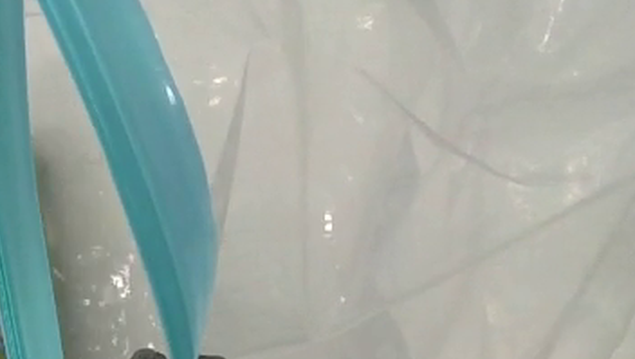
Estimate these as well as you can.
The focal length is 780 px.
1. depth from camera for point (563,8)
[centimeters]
Approximately 38.7 cm.
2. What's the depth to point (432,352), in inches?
Approximately 14.1 in.
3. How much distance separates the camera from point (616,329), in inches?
That's 14.2 in.
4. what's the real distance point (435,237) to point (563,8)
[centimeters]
Roughly 12.1 cm.
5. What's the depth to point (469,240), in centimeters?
The depth is 35.9 cm.
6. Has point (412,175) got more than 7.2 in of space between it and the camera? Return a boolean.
true
